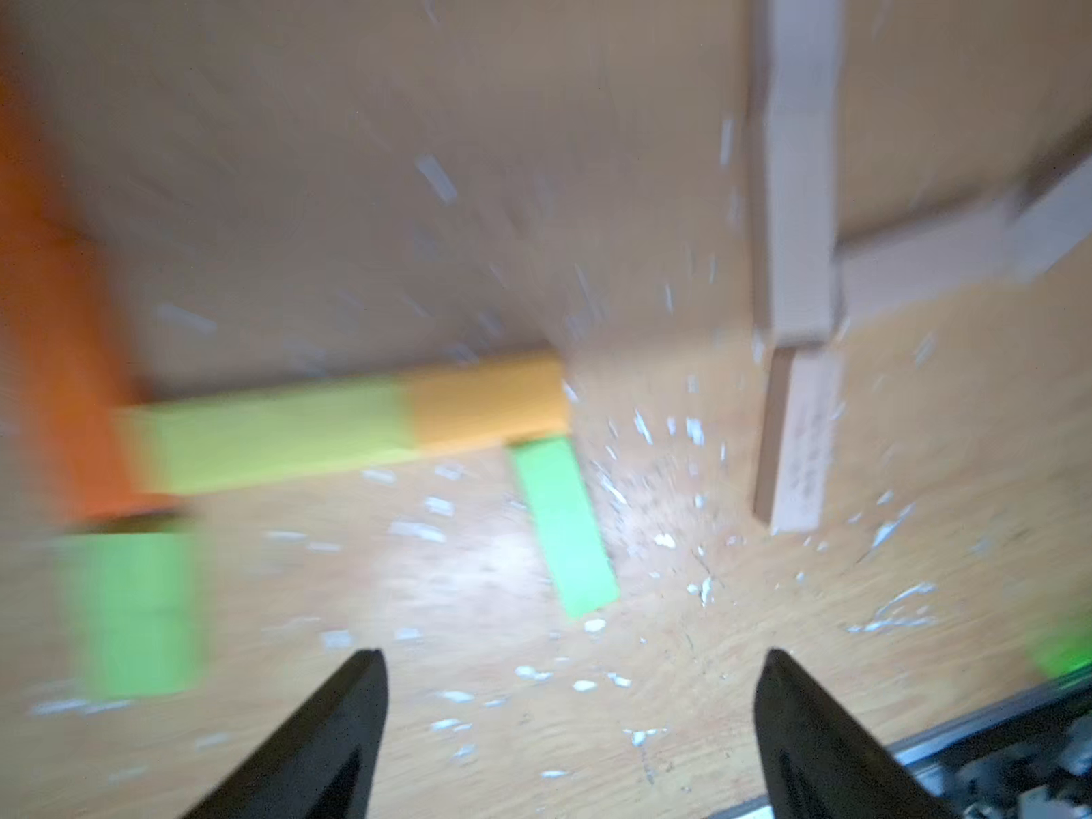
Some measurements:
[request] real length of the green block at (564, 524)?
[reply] 7.9 centimeters
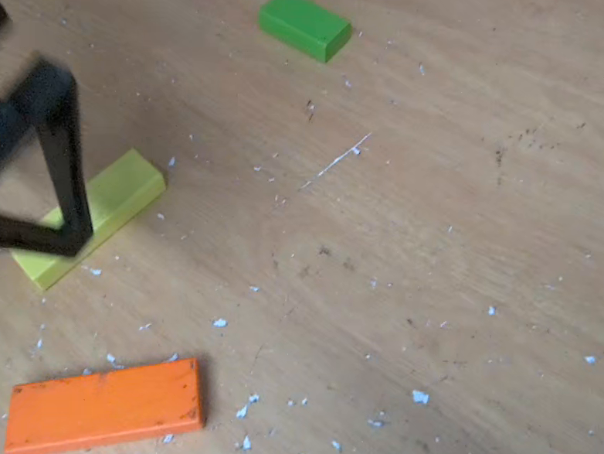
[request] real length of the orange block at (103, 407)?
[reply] 9.1 centimeters
